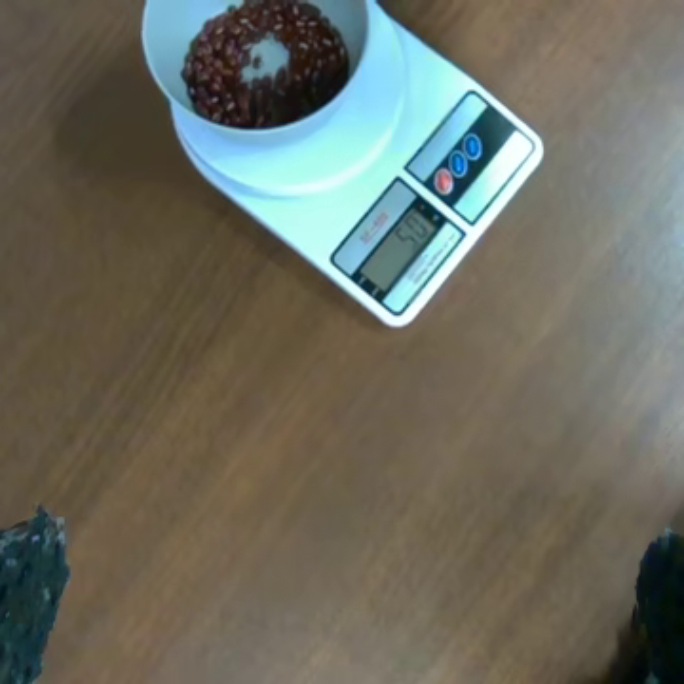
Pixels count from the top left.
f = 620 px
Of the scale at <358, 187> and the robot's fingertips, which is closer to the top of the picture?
the scale at <358, 187>

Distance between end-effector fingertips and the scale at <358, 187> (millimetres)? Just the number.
309

